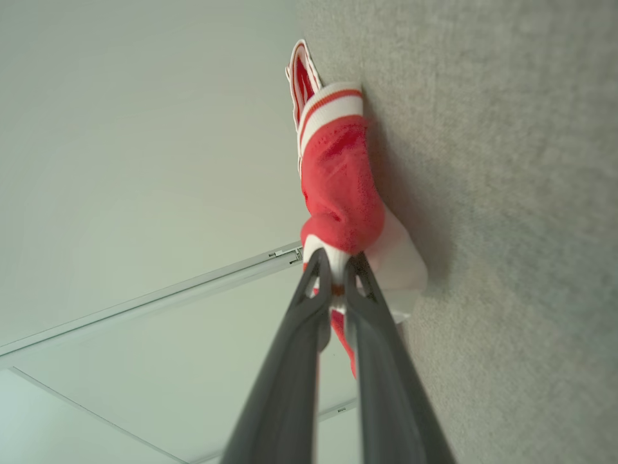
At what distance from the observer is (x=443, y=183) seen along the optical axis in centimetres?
9.2

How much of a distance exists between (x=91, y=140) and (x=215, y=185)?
0.209 meters

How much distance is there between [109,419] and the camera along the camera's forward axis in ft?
3.130

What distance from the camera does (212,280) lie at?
0.753m

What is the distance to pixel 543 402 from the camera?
3.43 inches

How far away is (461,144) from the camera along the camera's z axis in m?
0.079

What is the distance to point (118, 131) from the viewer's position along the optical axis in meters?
0.525

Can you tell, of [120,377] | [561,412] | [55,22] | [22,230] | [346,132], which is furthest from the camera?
[120,377]

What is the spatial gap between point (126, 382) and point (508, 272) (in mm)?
1043

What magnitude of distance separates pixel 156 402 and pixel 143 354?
24.3cm

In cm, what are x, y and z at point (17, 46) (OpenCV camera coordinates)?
(-39.3, -25.1, 42.5)

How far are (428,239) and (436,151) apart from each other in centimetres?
3.7

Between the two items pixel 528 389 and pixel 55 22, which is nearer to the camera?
pixel 528 389

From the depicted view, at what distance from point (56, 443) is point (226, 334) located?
0.661 metres

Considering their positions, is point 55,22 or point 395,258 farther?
point 55,22

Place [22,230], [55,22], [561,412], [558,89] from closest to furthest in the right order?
[558,89]
[561,412]
[55,22]
[22,230]

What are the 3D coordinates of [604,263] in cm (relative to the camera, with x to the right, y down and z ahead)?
(5.5, 0.6, 5.5)

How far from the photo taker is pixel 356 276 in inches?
3.70

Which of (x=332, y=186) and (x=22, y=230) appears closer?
(x=332, y=186)

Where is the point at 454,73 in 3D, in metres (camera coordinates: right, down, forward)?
(0.034, -0.037, 0.072)

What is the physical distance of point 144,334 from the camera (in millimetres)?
793

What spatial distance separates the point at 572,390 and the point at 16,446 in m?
1.394

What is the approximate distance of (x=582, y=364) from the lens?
69mm
